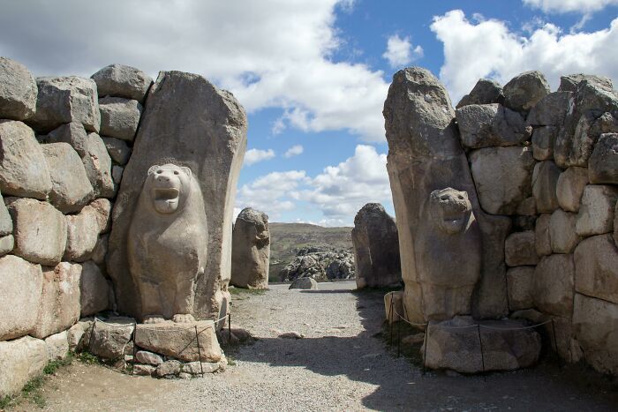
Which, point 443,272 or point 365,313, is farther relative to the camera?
point 365,313

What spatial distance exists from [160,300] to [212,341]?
0.76m

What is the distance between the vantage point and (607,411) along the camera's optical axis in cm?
477

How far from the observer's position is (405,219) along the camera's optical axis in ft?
22.3

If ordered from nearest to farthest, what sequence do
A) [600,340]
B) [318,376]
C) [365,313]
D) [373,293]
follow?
1. [600,340]
2. [318,376]
3. [365,313]
4. [373,293]

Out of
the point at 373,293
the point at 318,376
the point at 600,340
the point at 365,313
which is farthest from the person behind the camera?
the point at 373,293

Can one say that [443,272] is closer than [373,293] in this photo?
Yes

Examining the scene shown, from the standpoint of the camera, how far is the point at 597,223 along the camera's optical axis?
5.18 m

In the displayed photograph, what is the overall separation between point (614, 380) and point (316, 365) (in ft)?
10.1

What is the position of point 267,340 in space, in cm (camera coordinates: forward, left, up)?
(792, 58, -185)

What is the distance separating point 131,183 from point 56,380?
2.34m

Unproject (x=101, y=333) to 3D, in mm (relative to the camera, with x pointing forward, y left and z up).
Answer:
(5879, 2132, -1304)

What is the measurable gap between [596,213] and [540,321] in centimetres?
163

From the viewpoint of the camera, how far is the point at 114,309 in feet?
21.2

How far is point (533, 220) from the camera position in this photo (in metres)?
6.55

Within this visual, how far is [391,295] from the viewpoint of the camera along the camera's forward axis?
7855mm

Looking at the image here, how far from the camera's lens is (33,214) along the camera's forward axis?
4.93 meters

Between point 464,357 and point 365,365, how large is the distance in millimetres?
1243

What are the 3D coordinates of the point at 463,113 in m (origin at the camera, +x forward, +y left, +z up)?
(6.68, -1.79, 1.08)

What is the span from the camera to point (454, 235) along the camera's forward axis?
624 cm

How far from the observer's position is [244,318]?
964 centimetres

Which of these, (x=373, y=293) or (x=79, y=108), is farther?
(x=373, y=293)

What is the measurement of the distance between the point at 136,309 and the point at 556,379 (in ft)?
14.7
